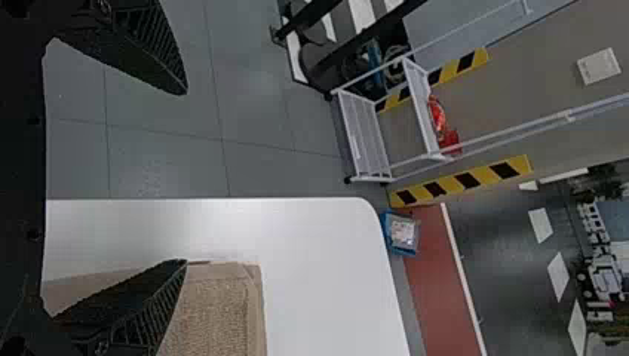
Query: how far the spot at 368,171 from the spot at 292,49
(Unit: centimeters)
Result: 80cm
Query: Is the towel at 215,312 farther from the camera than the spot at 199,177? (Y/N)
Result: N
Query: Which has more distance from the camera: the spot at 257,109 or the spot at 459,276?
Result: the spot at 459,276
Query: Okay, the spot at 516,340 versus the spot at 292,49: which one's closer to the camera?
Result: the spot at 292,49
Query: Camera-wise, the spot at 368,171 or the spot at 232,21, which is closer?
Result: the spot at 232,21
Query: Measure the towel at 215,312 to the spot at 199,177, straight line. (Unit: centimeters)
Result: 99cm
